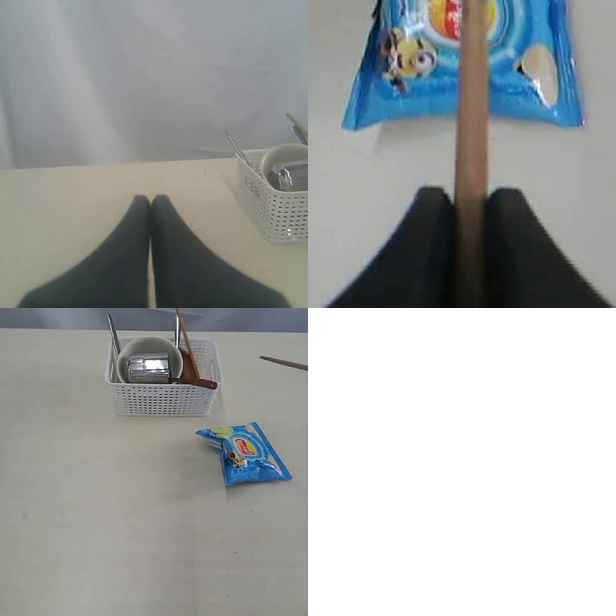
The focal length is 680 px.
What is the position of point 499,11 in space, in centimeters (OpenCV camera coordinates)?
(2.1, -7.9, 37.3)

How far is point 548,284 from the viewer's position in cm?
8.7

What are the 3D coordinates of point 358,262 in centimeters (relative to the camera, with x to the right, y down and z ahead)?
(-5.8, 6.0, 39.1)

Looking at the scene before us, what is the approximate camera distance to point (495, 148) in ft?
1.297

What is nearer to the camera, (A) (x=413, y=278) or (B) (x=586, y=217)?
(A) (x=413, y=278)

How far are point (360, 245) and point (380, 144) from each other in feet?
0.188

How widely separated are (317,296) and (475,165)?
0.290 m

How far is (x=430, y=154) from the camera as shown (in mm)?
396

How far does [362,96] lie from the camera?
0.359 m

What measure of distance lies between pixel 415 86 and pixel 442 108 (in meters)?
0.022

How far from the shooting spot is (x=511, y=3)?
37.5 cm

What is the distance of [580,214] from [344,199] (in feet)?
0.439

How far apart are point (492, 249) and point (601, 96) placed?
0.310m

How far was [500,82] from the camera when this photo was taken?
1.200ft

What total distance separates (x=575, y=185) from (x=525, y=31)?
0.091 meters

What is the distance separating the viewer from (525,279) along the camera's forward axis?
87 mm

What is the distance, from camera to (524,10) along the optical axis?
37.6 cm

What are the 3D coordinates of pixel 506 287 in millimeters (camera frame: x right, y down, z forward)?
(5, 16, 86)

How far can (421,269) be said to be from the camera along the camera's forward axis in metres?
0.089
